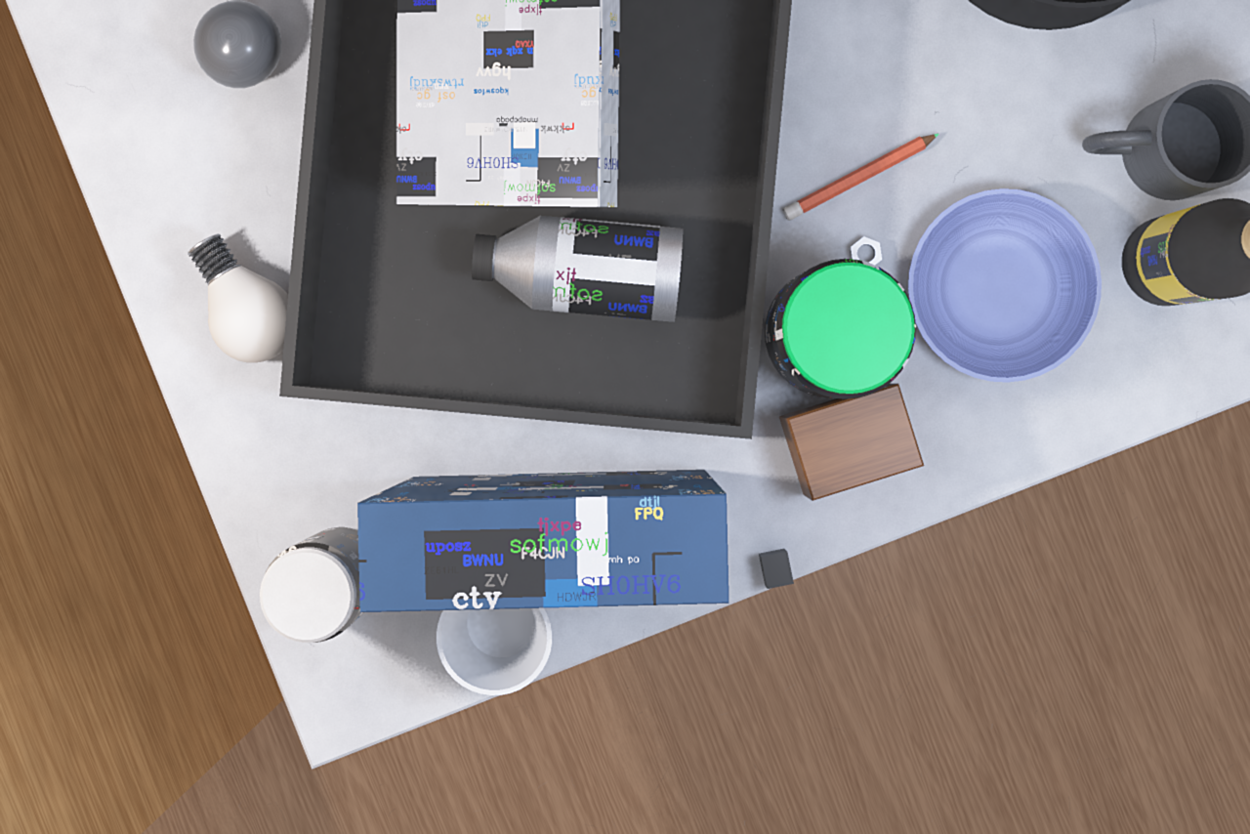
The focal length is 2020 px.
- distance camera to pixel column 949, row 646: 2.12 metres
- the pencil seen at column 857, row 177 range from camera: 1.34 metres
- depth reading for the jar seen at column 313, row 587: 1.20 metres
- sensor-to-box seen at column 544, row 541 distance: 1.06 metres
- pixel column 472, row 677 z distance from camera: 1.30 metres
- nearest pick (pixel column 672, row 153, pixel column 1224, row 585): pixel column 672, row 153
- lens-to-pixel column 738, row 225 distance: 1.35 metres
